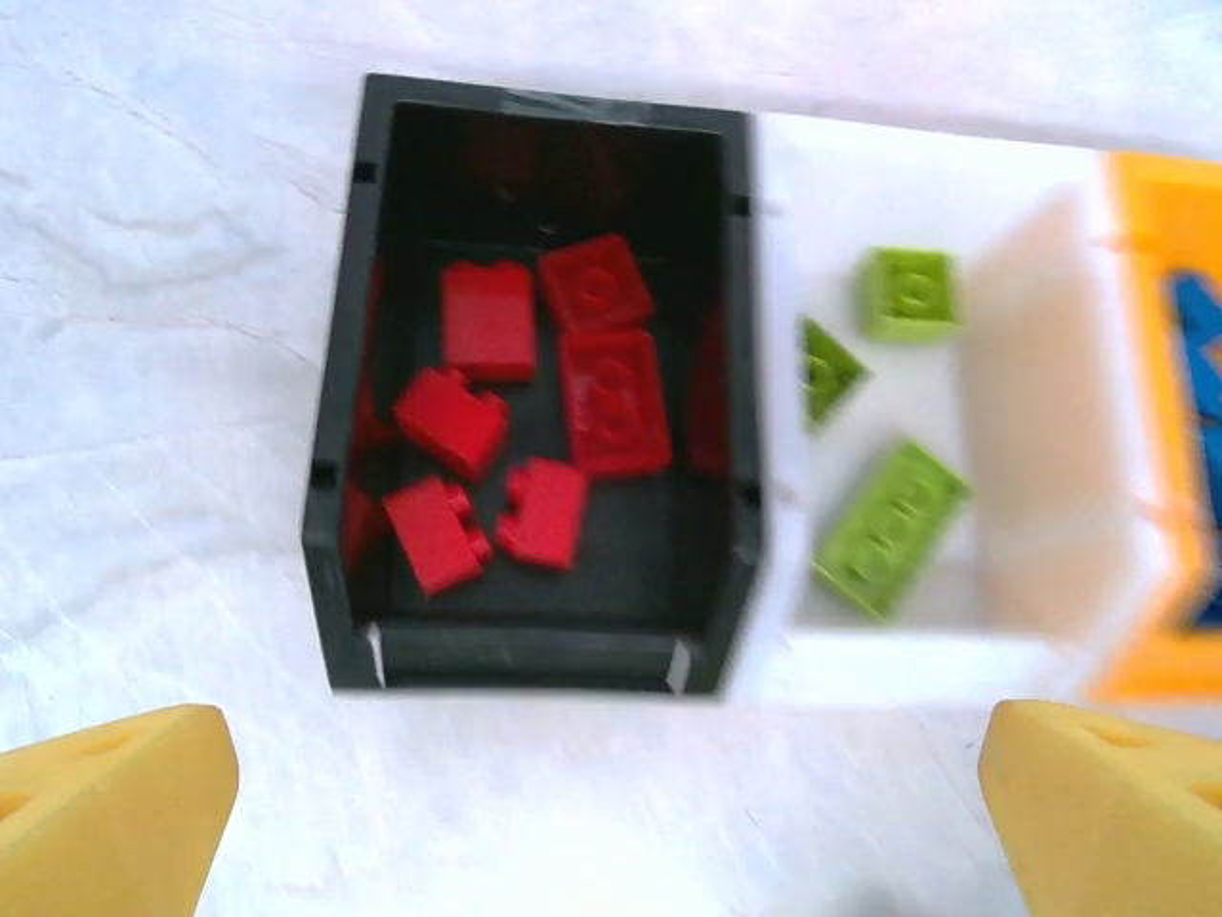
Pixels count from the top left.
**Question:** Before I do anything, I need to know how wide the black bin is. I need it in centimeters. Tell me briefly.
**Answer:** The black bin is approximately 11.6 centimeters in width.

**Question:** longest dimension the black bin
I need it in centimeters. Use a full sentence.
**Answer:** Taking its longest dimension, the black bin measures about 17.9 centimeters.

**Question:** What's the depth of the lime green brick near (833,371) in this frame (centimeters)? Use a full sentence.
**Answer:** Looking through the camera, the lime green brick near (833,371) is about 27.8 centimeters away.

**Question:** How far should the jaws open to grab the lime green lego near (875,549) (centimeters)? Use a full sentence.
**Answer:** A grasp on the lime green lego near (875,549) requires a jaw opening of about 3.3 centimeters.

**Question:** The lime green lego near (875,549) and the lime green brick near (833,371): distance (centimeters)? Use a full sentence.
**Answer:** Going straight from the lime green lego near (875,549) to the lime green brick near (833,371) covers 6.7 centimeters.

